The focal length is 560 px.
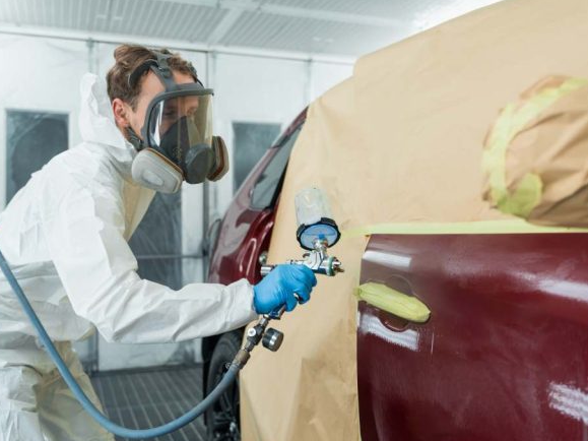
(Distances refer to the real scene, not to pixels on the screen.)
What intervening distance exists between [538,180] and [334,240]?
786 millimetres

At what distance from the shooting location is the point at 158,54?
176cm

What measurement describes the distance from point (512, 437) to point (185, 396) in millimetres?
3489

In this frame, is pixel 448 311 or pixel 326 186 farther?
pixel 326 186

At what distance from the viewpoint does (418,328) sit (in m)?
1.20

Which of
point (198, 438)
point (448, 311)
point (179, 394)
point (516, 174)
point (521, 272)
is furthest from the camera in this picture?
point (179, 394)

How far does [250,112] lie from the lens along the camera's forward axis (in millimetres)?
5062

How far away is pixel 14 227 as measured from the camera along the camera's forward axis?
172 cm

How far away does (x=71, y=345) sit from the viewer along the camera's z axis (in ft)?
6.91

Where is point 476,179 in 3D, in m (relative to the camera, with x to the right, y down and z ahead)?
(0.35, -0.08, 1.07)

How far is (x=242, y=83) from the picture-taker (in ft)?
16.5

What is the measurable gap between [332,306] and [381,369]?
0.26 m

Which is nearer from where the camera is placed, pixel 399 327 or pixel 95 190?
pixel 399 327

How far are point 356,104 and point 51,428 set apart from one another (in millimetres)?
1548

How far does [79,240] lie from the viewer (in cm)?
141

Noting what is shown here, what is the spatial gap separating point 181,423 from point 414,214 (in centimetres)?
78

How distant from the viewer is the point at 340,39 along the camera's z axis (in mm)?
4907

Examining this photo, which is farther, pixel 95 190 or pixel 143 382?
pixel 143 382

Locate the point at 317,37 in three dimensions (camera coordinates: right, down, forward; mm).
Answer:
(202, -1599, 4843)

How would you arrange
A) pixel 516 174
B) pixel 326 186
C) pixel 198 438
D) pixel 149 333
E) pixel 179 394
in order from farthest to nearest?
pixel 179 394 > pixel 198 438 > pixel 326 186 > pixel 149 333 > pixel 516 174

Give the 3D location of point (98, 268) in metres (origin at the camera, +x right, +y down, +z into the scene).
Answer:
(-0.48, 0.12, 1.36)

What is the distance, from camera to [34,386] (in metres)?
1.84

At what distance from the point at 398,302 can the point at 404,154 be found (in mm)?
333
